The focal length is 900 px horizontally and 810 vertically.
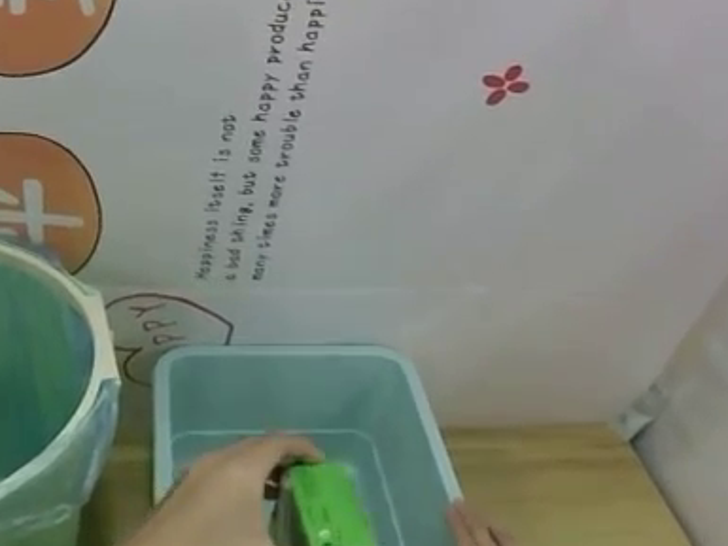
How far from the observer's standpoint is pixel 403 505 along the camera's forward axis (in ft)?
2.483

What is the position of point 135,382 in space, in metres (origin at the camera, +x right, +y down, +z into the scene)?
(-0.194, 0.104, 0.758)

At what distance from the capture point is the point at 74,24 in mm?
479

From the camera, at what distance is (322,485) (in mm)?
537

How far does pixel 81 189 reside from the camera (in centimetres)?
58.2

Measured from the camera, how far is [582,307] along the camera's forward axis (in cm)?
82.0

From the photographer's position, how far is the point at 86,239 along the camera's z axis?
0.608 m

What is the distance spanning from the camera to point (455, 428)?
0.942 meters

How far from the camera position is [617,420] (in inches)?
37.95

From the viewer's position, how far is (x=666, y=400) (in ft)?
3.092
